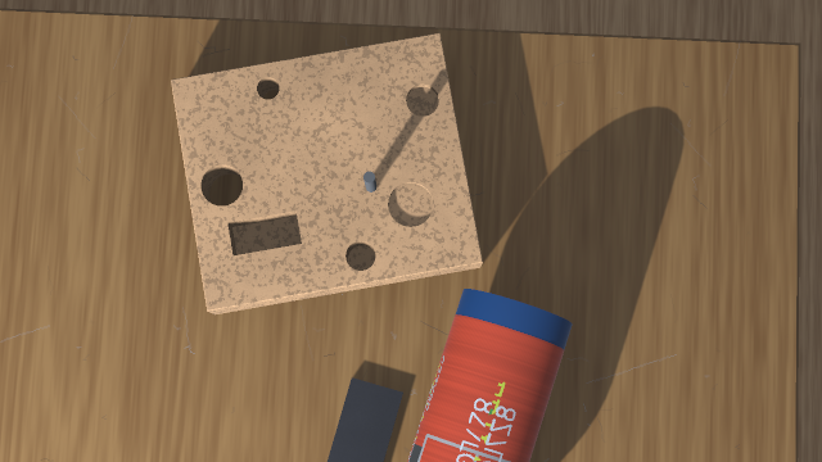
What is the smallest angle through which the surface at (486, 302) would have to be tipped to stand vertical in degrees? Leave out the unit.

54

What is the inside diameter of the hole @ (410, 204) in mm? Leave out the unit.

25

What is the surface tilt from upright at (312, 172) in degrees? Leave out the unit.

90

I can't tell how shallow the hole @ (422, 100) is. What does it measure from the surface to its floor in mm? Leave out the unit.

7

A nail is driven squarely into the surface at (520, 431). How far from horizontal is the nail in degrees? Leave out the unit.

49

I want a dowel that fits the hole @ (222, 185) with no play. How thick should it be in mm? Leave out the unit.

23

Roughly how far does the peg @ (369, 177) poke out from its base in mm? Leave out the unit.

32

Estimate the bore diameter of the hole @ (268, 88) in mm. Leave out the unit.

13

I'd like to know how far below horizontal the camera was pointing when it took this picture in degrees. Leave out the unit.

83

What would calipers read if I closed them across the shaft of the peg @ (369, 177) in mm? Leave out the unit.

6

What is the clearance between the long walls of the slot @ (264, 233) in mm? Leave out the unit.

19

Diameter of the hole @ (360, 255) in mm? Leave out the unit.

16

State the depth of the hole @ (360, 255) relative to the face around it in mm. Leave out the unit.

21

